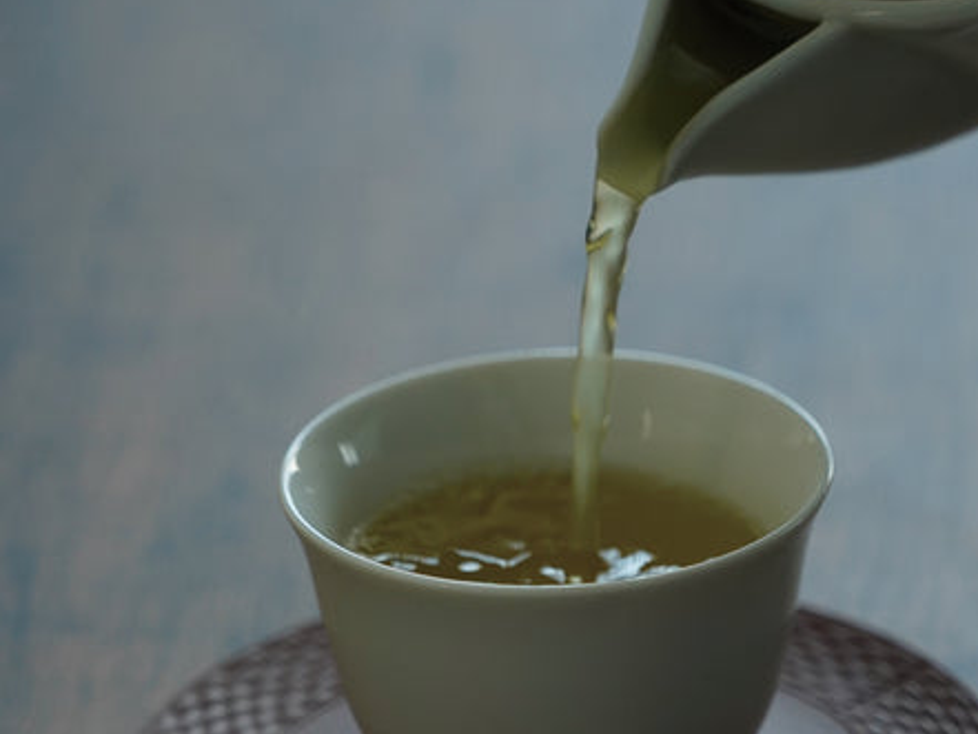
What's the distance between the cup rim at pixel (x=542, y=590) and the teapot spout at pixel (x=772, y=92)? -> 9cm
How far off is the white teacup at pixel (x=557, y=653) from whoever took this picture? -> 50cm
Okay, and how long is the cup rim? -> 9cm
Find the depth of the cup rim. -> 50cm
